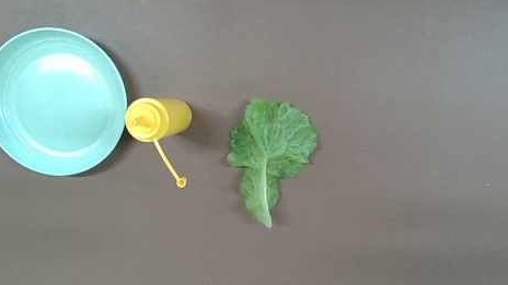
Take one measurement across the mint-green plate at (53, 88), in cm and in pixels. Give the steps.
Physical size ≈ 19.8 cm
Edge pixels: (54, 28), (54, 175)
Size in the image = 175 - 28 = 147 px
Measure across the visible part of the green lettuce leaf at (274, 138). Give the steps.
Physical size ≈ 13.8 cm
Edge pixels: (243, 193), (293, 107)
Size in the image = √((293 - 243)² + (193 - 107)²) = 99 px
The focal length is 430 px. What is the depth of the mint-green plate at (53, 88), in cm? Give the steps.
Depth = focal length · physical size / size in the image = 430 · 19.8 / 147 = 57.9 cm
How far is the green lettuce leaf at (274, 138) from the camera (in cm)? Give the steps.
Depth = focal length · physical size / size in the image = 430 · 13.8 / 99 = 59.9 cm
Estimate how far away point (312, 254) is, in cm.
62.4
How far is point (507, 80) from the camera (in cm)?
57.7
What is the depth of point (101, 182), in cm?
61.2
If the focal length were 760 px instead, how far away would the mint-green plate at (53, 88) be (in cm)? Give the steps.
Depth = focal length · physical size / size in the image = 760 · 19.8 / 147 = 102.4 cm
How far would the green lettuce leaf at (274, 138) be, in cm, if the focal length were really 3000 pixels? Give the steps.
Depth = focal length · physical size / size in the image = 3000 · 13.8 / 99 = 418.2 cm
